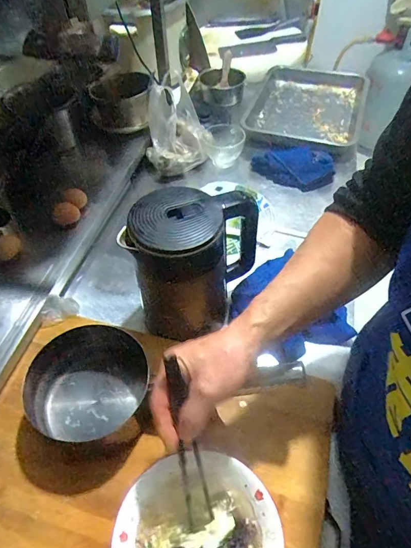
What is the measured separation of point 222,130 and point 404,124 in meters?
0.695

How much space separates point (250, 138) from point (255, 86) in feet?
1.271

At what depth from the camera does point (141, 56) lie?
4.207 ft

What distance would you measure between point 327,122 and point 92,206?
0.728 meters

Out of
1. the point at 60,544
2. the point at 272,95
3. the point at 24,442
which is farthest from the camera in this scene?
the point at 272,95

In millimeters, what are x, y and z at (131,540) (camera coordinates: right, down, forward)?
(-80, 288, 425)

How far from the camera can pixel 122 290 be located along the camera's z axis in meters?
0.754

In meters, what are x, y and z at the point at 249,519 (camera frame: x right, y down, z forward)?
(0.049, 0.273, 0.437)

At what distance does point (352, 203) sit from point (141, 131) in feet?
2.471

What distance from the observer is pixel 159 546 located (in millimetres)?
431

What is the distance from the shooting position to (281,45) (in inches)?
55.75

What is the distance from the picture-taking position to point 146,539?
0.434 metres

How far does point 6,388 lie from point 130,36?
3.490ft

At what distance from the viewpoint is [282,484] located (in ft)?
1.623

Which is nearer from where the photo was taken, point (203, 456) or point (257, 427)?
point (203, 456)

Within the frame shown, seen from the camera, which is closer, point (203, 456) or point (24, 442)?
point (203, 456)

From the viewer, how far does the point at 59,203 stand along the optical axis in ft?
2.507

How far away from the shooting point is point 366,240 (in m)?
0.435

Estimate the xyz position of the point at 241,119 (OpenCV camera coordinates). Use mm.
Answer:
(98, -417, 1066)

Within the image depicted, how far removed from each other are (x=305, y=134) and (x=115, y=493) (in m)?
0.969

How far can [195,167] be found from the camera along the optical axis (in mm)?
971

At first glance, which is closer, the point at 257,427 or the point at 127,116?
the point at 257,427

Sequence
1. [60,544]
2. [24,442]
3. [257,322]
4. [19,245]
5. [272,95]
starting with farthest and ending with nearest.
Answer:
[272,95] → [19,245] → [24,442] → [60,544] → [257,322]
